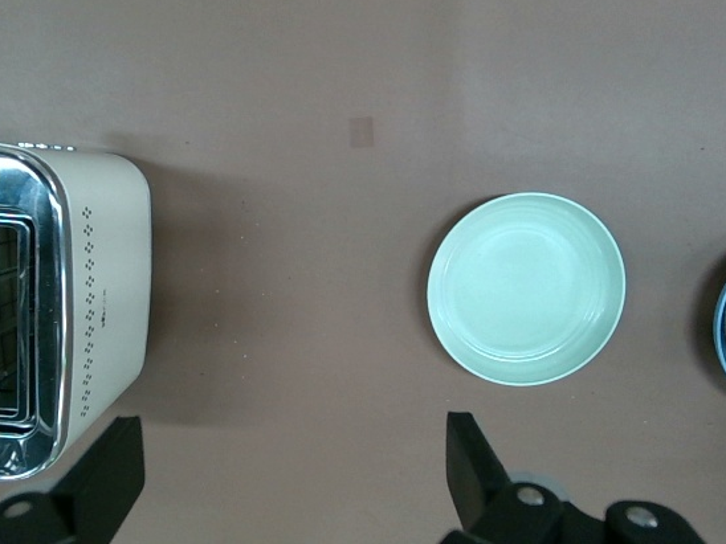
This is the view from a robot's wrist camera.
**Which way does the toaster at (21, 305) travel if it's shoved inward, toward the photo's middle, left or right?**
right

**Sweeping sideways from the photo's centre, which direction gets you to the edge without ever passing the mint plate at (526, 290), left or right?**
left

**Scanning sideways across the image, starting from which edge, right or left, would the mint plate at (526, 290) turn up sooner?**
right

